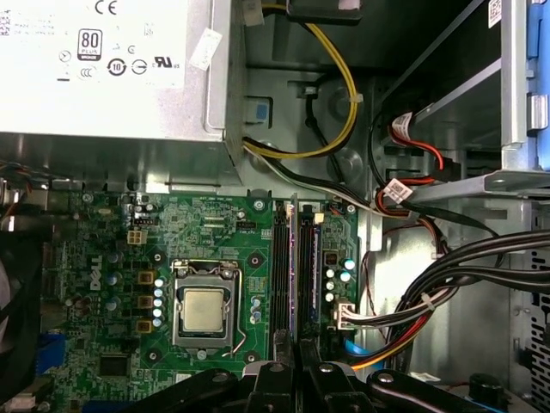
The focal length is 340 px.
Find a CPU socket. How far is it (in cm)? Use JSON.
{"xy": [204, 284], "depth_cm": 25.8}
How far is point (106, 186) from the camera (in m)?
0.270
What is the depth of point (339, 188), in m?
0.267
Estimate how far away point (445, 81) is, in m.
0.184
